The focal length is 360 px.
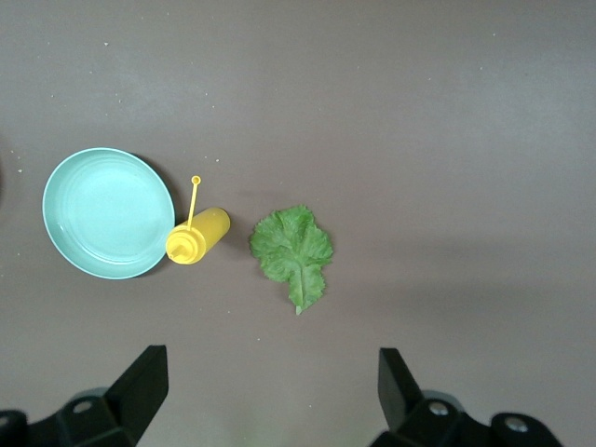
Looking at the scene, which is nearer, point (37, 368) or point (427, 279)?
point (427, 279)

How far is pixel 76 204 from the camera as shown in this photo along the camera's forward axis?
549mm

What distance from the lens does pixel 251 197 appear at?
54.7cm

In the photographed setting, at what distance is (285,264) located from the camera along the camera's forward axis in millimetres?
550

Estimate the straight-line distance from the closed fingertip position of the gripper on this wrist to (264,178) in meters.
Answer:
0.401

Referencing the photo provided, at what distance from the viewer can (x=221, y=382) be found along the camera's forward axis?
61.2cm

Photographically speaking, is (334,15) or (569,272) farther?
(569,272)

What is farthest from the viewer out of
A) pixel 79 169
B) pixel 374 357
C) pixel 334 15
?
pixel 374 357

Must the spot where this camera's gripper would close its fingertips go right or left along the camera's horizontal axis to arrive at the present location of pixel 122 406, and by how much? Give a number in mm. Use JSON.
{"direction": "left", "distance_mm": 46}

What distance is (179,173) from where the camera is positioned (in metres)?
0.543

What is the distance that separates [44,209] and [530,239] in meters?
0.736

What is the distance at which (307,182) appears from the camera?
541 millimetres

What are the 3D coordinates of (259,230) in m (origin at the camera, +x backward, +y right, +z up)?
(-0.553, -0.063, -0.008)

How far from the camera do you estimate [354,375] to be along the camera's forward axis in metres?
0.602

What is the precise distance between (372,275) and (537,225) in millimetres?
262

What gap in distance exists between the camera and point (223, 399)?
0.618 metres

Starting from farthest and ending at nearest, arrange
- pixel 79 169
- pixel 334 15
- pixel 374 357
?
pixel 374 357 → pixel 79 169 → pixel 334 15

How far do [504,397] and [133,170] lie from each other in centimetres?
70.2

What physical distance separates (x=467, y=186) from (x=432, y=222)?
0.073 m

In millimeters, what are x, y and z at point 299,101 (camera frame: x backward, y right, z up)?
(-518, -2, 177)

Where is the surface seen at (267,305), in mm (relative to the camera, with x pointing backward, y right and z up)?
(-582, -53, -130)

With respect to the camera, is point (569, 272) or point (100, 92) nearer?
point (100, 92)

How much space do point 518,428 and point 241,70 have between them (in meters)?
0.519

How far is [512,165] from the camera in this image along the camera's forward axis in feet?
1.733

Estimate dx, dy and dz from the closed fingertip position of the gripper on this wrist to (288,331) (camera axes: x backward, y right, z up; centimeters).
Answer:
(-42.6, -0.9, -11.5)

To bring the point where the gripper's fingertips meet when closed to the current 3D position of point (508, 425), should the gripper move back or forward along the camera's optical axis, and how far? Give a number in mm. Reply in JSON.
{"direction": "back", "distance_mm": 69}

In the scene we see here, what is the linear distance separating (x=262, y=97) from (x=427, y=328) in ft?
1.451
